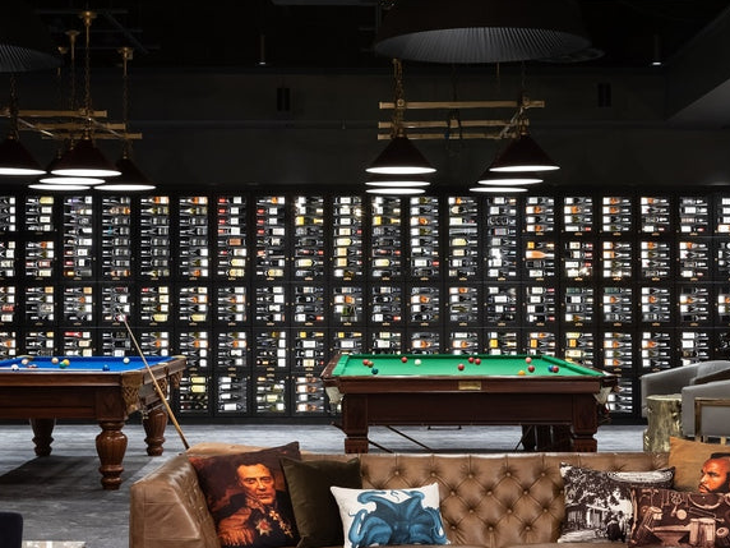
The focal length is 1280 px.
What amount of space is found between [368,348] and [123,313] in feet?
8.76

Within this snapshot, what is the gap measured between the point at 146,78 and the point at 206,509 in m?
9.44

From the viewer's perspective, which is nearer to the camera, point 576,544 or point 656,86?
point 576,544

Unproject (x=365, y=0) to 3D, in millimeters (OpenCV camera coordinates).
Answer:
(6, -2112, 10048)

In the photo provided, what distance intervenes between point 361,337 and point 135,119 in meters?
3.32

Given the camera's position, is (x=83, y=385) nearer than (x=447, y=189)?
Yes

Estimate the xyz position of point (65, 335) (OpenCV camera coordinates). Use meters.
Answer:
(-3.23, 0.66, 13.92)

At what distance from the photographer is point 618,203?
13874mm

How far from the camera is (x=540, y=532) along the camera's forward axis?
515cm

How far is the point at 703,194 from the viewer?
13846 millimetres

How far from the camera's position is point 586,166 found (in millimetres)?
13999

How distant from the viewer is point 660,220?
13850mm

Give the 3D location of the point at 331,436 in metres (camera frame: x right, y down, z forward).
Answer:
(-0.34, 1.61, 12.68)

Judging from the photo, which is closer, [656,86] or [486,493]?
[486,493]

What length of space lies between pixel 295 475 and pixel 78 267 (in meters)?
9.43

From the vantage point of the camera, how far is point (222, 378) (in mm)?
13884

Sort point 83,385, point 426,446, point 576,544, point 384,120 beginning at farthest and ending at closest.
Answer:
point 384,120, point 426,446, point 83,385, point 576,544

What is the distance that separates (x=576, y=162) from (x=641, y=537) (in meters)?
9.53

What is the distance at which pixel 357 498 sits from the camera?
4956 millimetres

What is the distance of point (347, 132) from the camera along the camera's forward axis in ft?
46.1

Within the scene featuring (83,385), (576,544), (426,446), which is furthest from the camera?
(426,446)

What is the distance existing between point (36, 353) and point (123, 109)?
2796mm

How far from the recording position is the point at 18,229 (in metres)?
14.0
